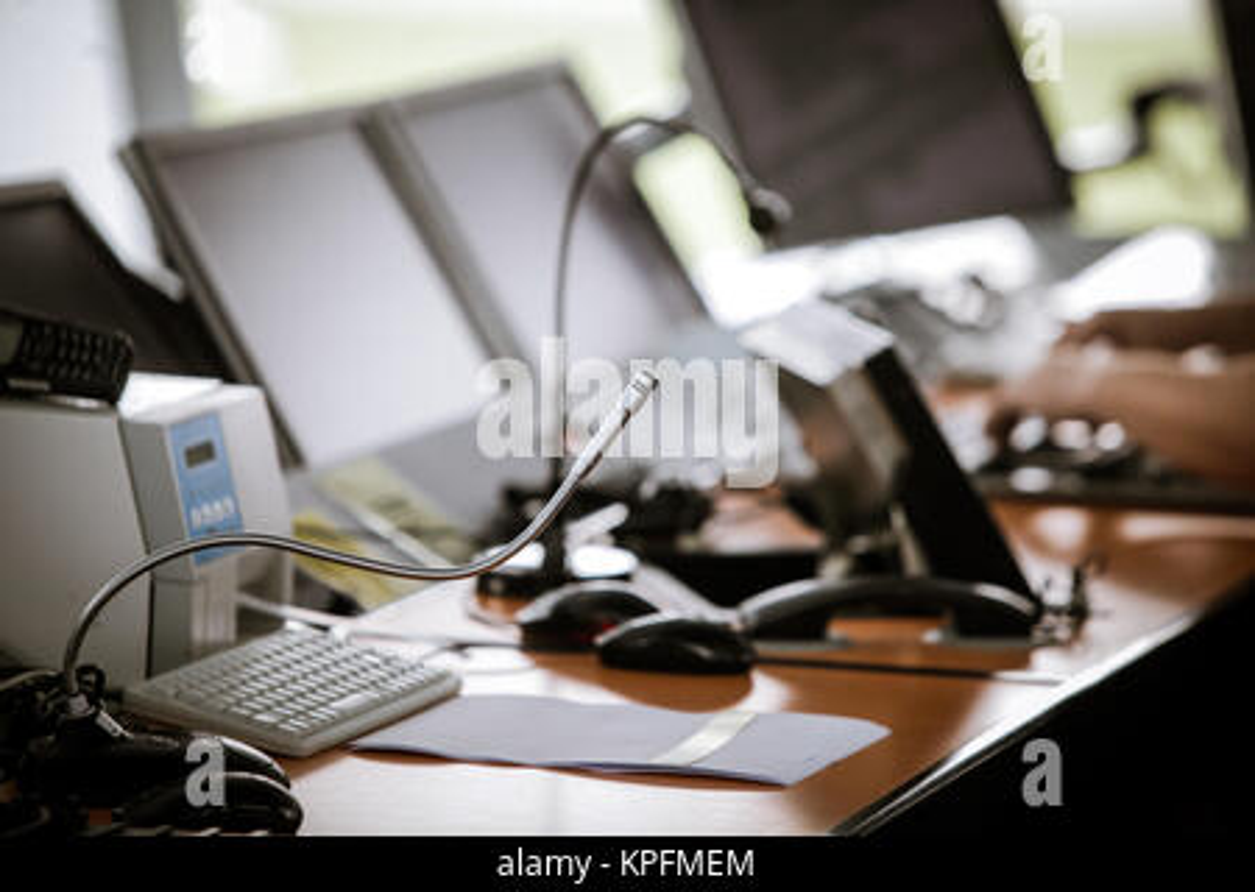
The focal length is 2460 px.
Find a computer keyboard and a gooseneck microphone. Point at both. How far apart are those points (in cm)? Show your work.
Computer keyboard: at (291, 692), depth ≈ 136.0 cm
Gooseneck microphone: at (358, 561), depth ≈ 126.2 cm
Difference in the image plane ≈ 9.1 cm
Depth difference = 136.0 - 126.2 = 9.8 cm
Distance = √(difference in the image plane² + depth difference²) = √(9.1² + 9.8²) = 13.4 cm
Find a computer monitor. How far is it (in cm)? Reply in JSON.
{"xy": [316, 280], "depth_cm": 180.8}
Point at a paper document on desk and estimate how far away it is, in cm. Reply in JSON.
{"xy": [626, 737], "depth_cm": 133.2}
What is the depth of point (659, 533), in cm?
174.0
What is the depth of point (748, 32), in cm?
236.8
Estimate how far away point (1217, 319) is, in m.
2.20
